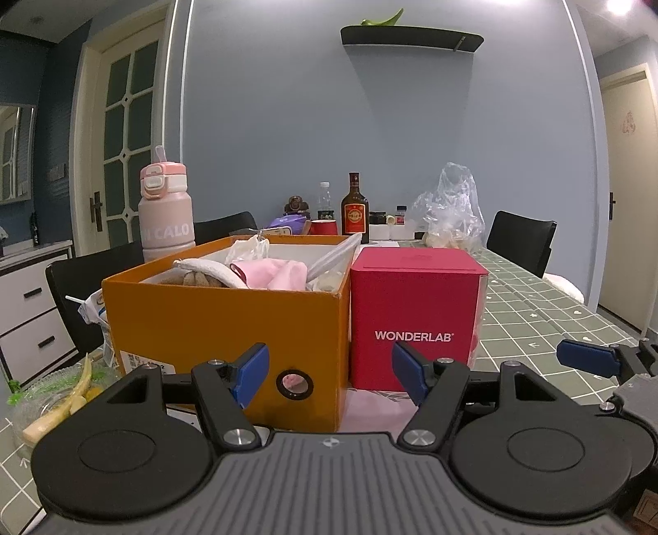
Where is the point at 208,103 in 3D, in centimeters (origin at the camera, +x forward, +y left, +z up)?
(114.6, 53.9, 78.1)

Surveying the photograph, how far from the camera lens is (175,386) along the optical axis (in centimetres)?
9.0

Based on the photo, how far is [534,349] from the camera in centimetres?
31.6

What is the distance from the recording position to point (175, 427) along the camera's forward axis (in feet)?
0.19

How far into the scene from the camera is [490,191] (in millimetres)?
1135

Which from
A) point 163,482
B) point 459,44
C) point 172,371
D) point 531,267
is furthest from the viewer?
point 459,44

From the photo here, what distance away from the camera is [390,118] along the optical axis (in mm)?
1103

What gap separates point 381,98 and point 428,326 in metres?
1.14

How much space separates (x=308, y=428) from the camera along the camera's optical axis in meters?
0.21

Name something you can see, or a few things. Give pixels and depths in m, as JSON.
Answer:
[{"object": "white cloth", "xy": [210, 267], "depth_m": 0.258}, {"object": "pink cloth", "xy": [280, 275], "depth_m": 0.272}, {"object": "orange box", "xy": [222, 329], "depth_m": 0.199}, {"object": "red box", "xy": [411, 317], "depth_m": 0.251}]

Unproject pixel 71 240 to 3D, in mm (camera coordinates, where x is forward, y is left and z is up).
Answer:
(1389, 1588, 226)

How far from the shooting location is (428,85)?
1045 mm

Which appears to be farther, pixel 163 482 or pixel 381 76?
pixel 381 76

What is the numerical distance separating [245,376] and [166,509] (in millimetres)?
73

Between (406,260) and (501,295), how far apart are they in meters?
0.34

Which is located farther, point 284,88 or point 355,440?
point 284,88

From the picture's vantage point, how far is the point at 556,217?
112.5 cm

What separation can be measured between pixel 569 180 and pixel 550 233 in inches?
31.15
